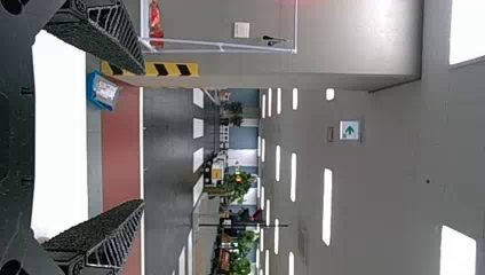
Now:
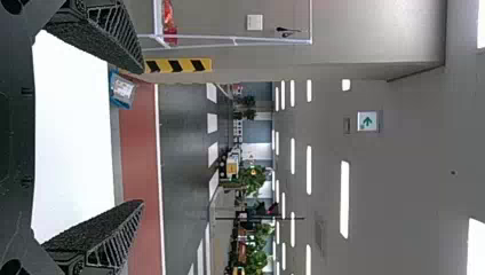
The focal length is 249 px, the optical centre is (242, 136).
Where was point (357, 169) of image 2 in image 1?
[339, 176]
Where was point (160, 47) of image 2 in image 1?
[146, 50]
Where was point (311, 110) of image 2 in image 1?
[297, 118]
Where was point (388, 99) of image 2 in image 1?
[369, 109]
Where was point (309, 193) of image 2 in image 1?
[293, 200]
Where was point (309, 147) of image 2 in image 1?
[294, 154]
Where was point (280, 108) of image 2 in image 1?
[267, 115]
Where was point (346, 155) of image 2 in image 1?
[329, 163]
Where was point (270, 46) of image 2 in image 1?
[256, 54]
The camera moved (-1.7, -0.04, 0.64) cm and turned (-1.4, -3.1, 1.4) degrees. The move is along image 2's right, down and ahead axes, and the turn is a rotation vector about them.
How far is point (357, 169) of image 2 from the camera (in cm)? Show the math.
In image 1: (339, 176)
Lens distortion: small
With the camera's turn undone = (339, 176) rotated by (1.4, 3.1, -1.4) degrees = (355, 168)
Disparity in x = 355 - 357 = -2 px, too small to triangulate
Depth ≈ 364.8 cm
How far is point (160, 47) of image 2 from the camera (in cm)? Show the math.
In image 1: (146, 50)
Lens distortion: small
With the camera's turn undone = (146, 50) rotated by (1.4, 3.1, -1.4) degrees = (158, 47)
Disparity in x = 158 - 160 = -2 px, too small to triangulate
Depth ≈ 200.3 cm
